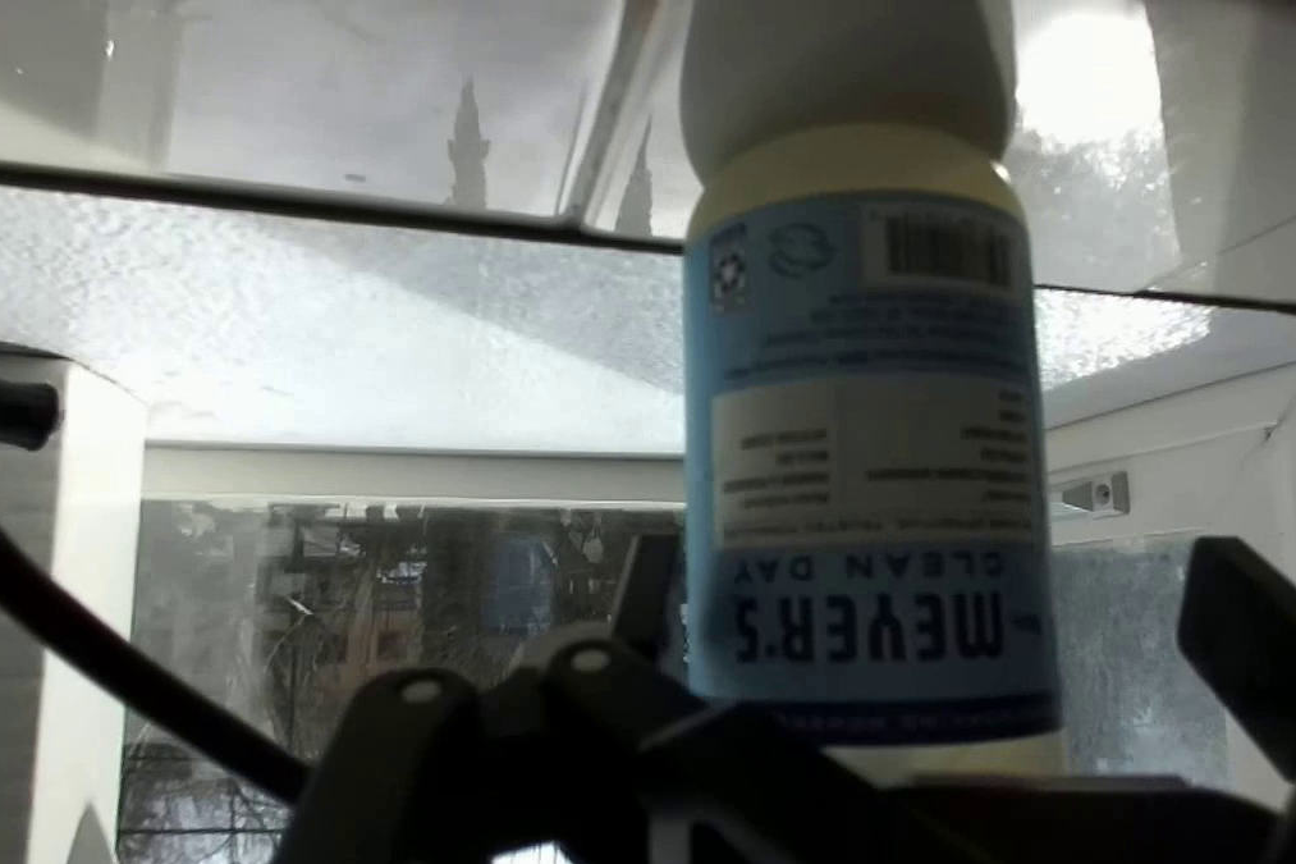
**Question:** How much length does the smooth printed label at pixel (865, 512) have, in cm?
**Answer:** 8.4 centimetres.

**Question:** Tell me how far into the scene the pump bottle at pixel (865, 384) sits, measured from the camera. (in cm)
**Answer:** 14.4 centimetres.

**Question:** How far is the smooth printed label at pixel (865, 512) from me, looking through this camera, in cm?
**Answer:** 14.0 centimetres.

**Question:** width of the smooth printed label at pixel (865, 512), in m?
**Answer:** 0.059 metres.

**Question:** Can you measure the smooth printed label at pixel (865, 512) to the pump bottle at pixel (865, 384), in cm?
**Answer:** 2.0 centimetres.

